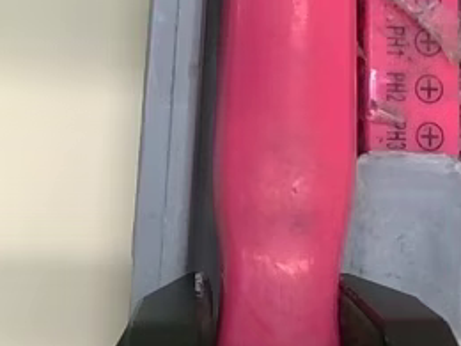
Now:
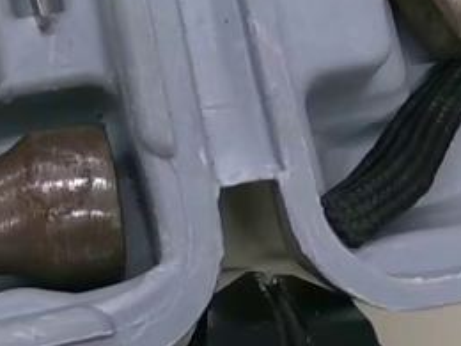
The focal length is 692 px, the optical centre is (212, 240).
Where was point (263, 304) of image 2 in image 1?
on the gripper
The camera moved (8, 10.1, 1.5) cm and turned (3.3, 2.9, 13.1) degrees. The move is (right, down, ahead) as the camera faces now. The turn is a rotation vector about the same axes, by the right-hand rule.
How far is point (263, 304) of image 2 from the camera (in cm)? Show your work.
In image 1: it moves with the camera, so can't triangulate
Depth by eye ≈ 8.3 cm
